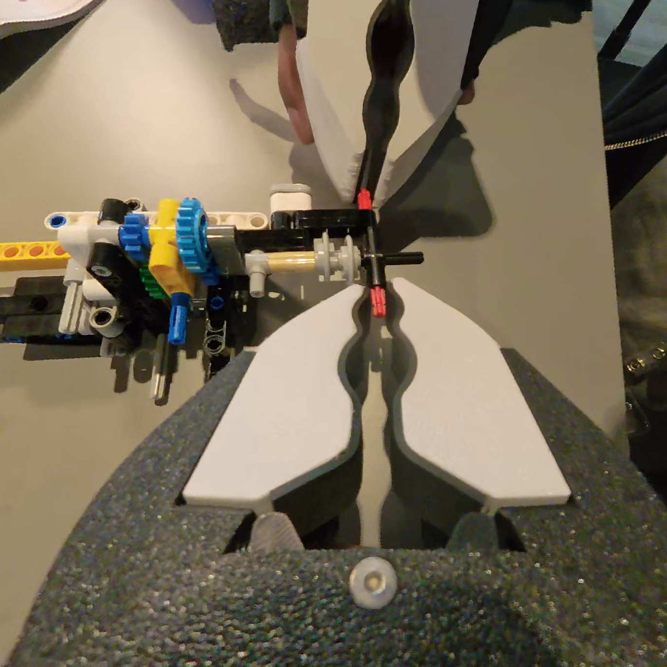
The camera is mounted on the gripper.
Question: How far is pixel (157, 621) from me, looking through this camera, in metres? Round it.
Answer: 0.05 metres

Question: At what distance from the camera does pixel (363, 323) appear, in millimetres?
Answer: 126 millimetres

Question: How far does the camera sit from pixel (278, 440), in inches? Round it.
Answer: 3 inches

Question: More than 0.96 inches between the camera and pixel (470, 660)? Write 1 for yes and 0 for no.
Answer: 1

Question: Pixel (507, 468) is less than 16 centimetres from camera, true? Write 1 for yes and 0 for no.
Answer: 1

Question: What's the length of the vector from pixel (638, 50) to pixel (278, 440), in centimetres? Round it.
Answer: 158 centimetres

